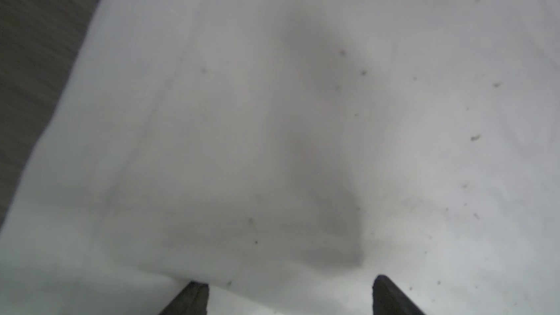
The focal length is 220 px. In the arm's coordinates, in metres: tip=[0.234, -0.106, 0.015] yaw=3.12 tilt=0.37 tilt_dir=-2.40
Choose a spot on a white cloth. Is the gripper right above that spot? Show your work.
White cloth: pixel (300, 135)
Where the gripper would land: (278, 280)
Error right in the image ≈ 0.009 m
Error up in the image ≈ 0.061 m
Image right, in the arm's axes = (cos(yaw), sin(yaw)) = (cos(3.12), sin(3.12)) = (-1.000, 0.022)
Image up, in the arm's axes = (-sin(yaw), cos(yaw)) = (-0.022, -1.000)
Move = error right × image right + error up × image up = 0.009 × (-1.000, 0.022) + 0.061 × (-0.022, -1.000) = (-0.010, -0.061) m
Goal = tip + move = (0.234, -0.106) + (-0.010, -0.061) = (0.224, -0.167) m
Length of the move = √((-0.010)² + (-0.061)²) = 0.062 m
Lined up (within 0.02 m)? 0.062 ≥ 0.02, so no
